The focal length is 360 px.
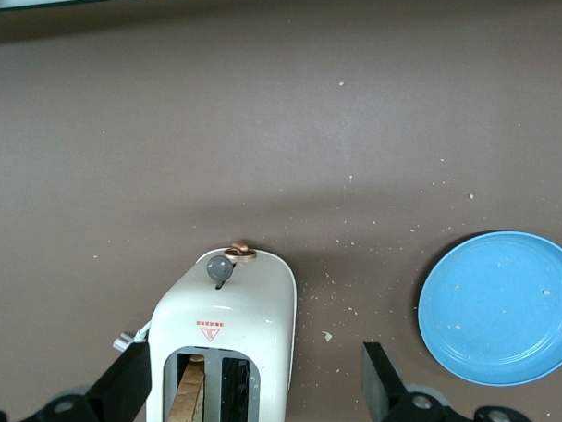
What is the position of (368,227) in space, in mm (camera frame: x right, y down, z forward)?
(110, 20, 453)

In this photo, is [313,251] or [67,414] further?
[313,251]

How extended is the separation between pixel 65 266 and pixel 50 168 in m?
0.14

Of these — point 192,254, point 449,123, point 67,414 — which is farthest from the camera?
point 192,254

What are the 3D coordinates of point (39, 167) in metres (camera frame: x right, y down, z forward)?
(-0.321, -0.057, 0.472)

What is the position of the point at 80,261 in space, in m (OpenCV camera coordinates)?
(-0.274, 0.069, 0.487)

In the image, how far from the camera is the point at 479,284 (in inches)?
17.56

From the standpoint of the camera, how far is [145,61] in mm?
443

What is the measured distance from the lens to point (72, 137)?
463mm

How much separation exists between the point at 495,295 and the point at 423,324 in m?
0.10

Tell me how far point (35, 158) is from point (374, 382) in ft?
1.69

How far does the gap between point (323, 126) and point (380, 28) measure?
0.13 m

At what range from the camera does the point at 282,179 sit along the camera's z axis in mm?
452

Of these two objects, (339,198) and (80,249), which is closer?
(339,198)

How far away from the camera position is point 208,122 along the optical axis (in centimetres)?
44.8

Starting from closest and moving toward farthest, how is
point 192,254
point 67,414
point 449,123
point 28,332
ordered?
point 67,414 < point 449,123 < point 192,254 < point 28,332

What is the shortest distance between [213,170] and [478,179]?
1.072 ft

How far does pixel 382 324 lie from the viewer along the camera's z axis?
0.47 meters

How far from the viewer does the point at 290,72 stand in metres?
0.43

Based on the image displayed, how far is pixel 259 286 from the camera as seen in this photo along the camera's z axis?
34.5 cm

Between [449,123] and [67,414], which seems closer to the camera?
[67,414]

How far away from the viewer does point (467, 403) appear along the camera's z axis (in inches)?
18.71

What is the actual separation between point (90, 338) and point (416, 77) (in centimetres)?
55.4
